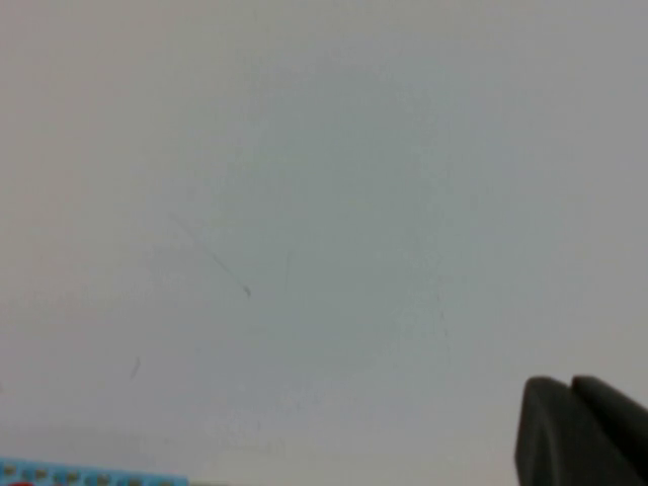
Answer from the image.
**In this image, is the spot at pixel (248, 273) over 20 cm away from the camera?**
yes

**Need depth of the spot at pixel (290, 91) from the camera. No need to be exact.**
46 cm

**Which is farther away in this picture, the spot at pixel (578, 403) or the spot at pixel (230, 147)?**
the spot at pixel (230, 147)

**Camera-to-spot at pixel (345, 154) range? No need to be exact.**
47 cm

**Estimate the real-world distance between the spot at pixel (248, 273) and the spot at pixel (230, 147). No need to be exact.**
10 cm

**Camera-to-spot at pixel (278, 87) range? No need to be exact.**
46 cm

